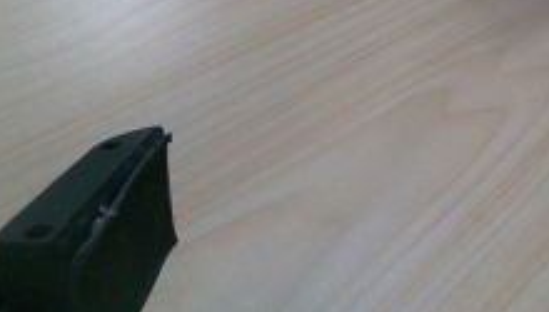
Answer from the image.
How far is point (6, 243) from where the picture was taken?
Answer:
2.6in
How far is point (435, 88) from where the picture was taken?
Answer:
8.1in
How far is point (58, 1) from where the picture was taken?
Answer:
9.0in
How far is point (345, 103) from where the picture was taken?
Answer:
7.9in
How far is point (48, 121) from where the picture was taken?
Answer:
7.6in
